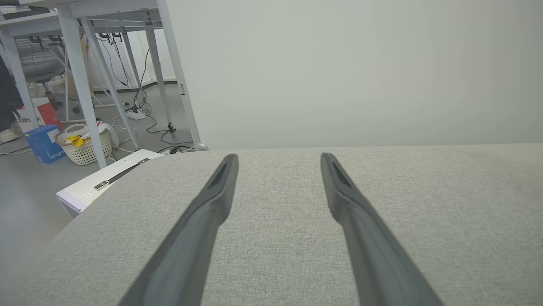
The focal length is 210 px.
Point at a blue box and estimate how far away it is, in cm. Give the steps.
Location: (48, 151)
Endpoints: (39, 126), (53, 161)
Size in the image = √((53 − 39)² + (161 − 126)²) = 38 px
Actual size ≈ 21.2 cm
Depth = focal length × actual size / size in the image = 210 × 21.2 / 38 = 117.2 cm
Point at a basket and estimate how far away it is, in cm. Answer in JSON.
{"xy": [82, 155], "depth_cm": 109.0}
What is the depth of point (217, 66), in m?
0.53
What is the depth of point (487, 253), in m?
0.20
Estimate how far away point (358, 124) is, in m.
0.58
